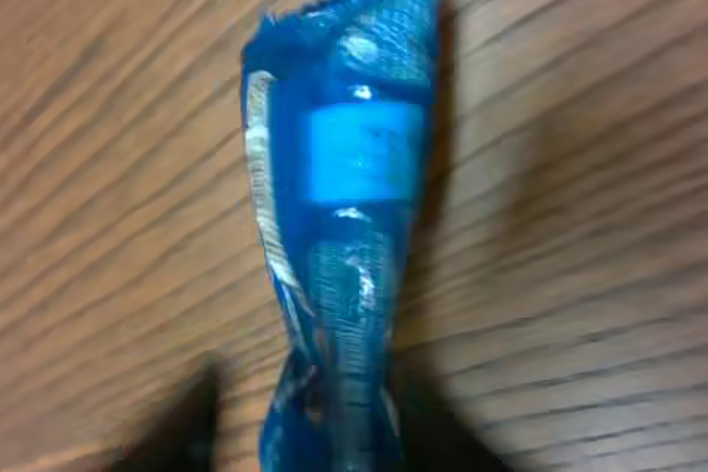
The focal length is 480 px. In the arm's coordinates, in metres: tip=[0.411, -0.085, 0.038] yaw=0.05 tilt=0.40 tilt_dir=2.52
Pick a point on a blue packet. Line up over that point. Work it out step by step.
Blue packet: pixel (339, 57)
Where the gripper would land: (358, 297)
Gap right in the picture ≈ 0.003 m
Gap up in the picture ≈ 0.062 m
Picture right, in the arm's axes = (cos(yaw), sin(yaw)) = (cos(0.05), sin(0.05)) = (0.999, 0.050)
Picture up, in the arm's axes = (-sin(yaw), cos(yaw)) = (-0.050, 0.999)
Move = gap right · picture right + gap up · picture up = 0.003 · (0.999, 0.050) + 0.062 · (-0.050, 0.999) = (0.000, 0.062) m
New position = tip + move = (0.411, -0.085) + (0.000, 0.062) = (0.411, -0.023) m
Length of the move = √(0.000² + 0.062²) = 0.062 m
Lined up before the move (within 0.02 m)? 0.062 ≥ 0.02, so no
